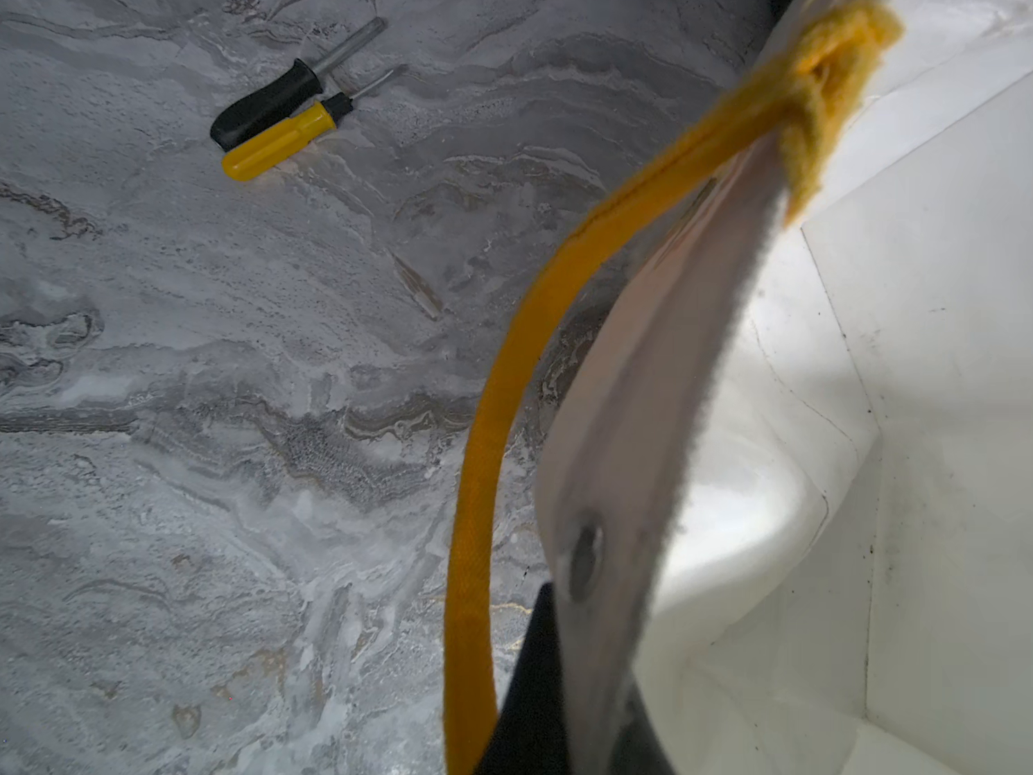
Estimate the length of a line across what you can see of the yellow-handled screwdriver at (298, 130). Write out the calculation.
Physical span ≈ 12.2 cm
Edges: (226, 172), (388, 80)
Span in pixels = √((388 - 226)² + (172 - 80)²) = 186 px
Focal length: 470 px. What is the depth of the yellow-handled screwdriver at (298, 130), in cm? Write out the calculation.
Depth = focal length · physical span / span in pixels = 470 · 12.2 / 186 = 30.8 cm
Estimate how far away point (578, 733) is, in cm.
6.1
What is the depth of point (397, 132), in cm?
33.2
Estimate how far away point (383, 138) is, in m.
0.329
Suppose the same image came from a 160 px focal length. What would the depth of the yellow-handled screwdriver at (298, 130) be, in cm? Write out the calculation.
Depth = focal length · physical span / span in pixels = 160 · 12.2 / 186 = 10.5 cm
